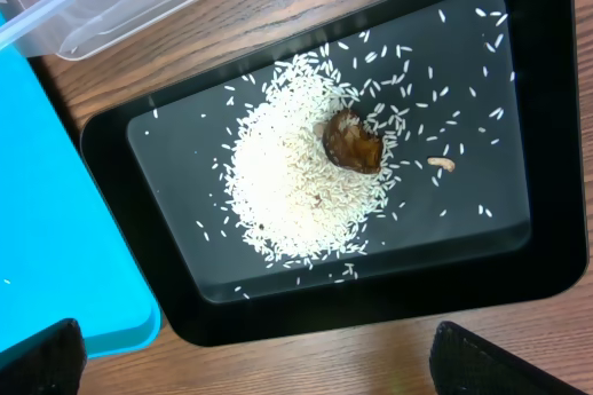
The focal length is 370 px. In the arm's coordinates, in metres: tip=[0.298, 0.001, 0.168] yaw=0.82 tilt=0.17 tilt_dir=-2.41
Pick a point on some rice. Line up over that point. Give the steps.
Rice: at (292, 182)
Going straight down, the gripper lands at: (300, 155)
Gap right in the picture ≈ -0.005 m
Gap up in the picture ≈ -0.020 m
Picture right, in the arm's axes = (cos(yaw), sin(yaw)) = (cos(0.82), sin(0.82)) = (0.682, 0.731)
Picture up, in the arm's axes = (-sin(yaw), cos(yaw)) = (-0.731, 0.682)
Move = gap right × picture right + gap up × picture up = -0.005 × (0.682, 0.731) + (-0.020) × (-0.731, 0.682) = (0.011, -0.017) m
Goal = tip + move = (0.298, 0.001) + (0.011, -0.017) = (0.309, -0.016) m
Distance to move = √(0.011² + (-0.017)²) = 0.02025 m
Lined up before moving (within 0.02 m)? 0.02025 ≥ 0.02, so no
